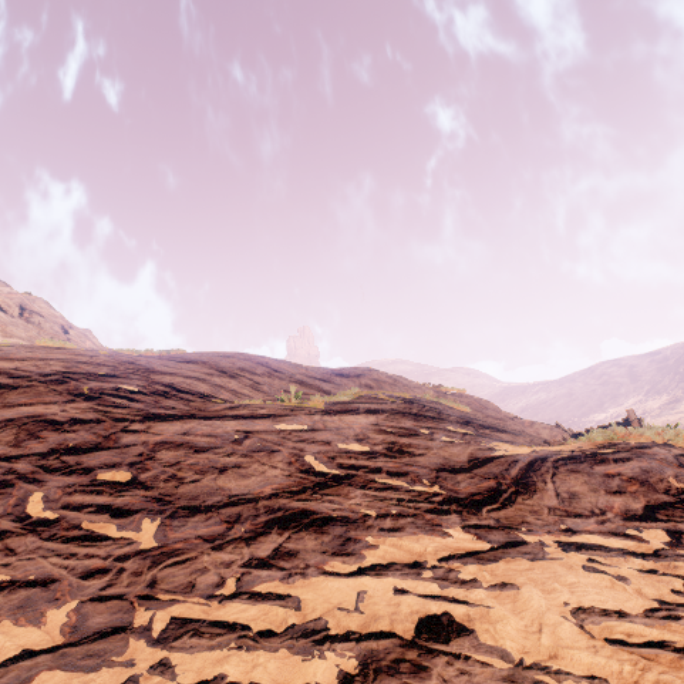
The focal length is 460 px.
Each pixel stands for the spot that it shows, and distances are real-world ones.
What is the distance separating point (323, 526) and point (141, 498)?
6.38ft

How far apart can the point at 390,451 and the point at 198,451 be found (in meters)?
2.54

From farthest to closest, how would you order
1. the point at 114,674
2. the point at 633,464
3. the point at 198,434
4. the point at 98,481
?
the point at 198,434 → the point at 633,464 → the point at 98,481 → the point at 114,674

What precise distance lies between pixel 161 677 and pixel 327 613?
99 centimetres

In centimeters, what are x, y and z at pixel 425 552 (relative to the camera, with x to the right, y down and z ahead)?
(63, 164, 347)

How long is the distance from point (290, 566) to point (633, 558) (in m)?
2.53

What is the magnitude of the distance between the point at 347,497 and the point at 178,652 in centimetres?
259

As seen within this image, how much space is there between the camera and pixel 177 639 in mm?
2322

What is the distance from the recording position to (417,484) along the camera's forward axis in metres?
5.08

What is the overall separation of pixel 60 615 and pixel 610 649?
10.1 ft

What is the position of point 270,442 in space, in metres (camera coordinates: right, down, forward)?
(-0.99, 1.42, 6.05)

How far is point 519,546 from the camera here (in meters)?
3.62

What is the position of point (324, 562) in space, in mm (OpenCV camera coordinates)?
(-136, 1654, 3262)

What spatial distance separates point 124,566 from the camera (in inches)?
124

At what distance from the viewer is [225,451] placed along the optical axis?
18.6 ft

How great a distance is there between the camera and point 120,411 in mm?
6785

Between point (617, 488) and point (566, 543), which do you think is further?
point (617, 488)

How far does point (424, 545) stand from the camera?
11.6 ft

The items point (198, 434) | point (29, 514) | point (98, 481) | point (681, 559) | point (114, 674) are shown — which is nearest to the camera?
point (114, 674)

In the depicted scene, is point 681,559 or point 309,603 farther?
point 681,559

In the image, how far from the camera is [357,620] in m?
2.53

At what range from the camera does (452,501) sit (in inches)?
183

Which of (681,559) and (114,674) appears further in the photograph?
(681,559)
